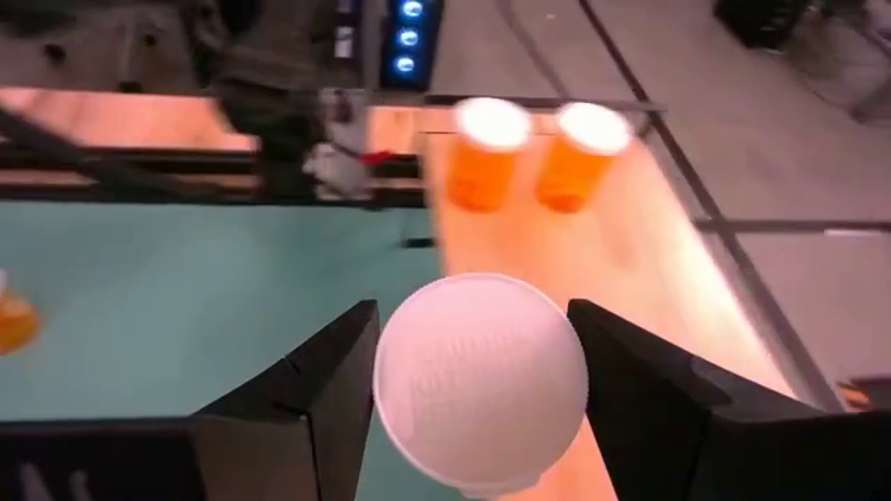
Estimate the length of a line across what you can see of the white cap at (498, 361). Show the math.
Actual size ≈ 4.3 cm
Edges: (407, 458), (554, 303)
Size in pixels = sqrt((554 - 407)^2 + (458 - 303)^2) = 214 px
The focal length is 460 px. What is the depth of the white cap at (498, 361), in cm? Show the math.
Distance = focal length * actual size / size in pixels = 460 * 4.3 / 214 = 9.2 cm
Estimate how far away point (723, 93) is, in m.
2.296
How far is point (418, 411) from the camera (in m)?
0.090
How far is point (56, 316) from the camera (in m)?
0.372
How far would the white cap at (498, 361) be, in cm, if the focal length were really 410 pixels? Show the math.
Distance = focal length * actual size / size in pixels = 410 * 4.3 / 214 = 8.2 cm
